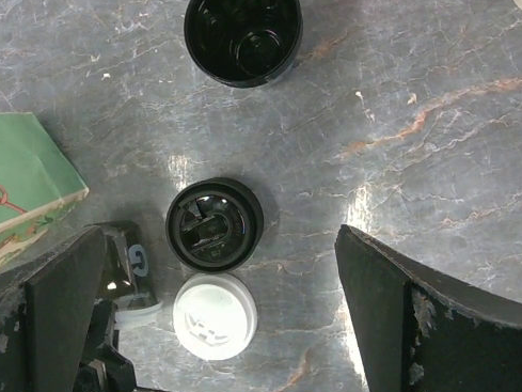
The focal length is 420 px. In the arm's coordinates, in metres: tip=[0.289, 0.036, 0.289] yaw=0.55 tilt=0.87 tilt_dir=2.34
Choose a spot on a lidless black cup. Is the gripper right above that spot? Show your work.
Lidless black cup: at (242, 16)
Spot straight below the gripper: (293, 190)
Error right in the image ≈ -0.038 m
Error up in the image ≈ 0.157 m
Image right, in the arm's axes = (cos(yaw), sin(yaw)) = (cos(0.55), sin(0.55)) = (0.853, 0.523)
Image up, in the arm's axes = (-sin(yaw), cos(yaw)) = (-0.523, 0.853)
Move = error right · image right + error up · image up = -0.038 · (0.853, 0.523) + 0.157 · (-0.523, 0.853) = (-0.115, 0.114) m
Goal = tip + move = (0.289, 0.036) + (-0.115, 0.114) = (0.174, 0.150) m
Distance to move = √((-0.115)² + 0.114²) = 0.162 m
Lined up (within 0.02 m)? 0.162 ≥ 0.02, so no
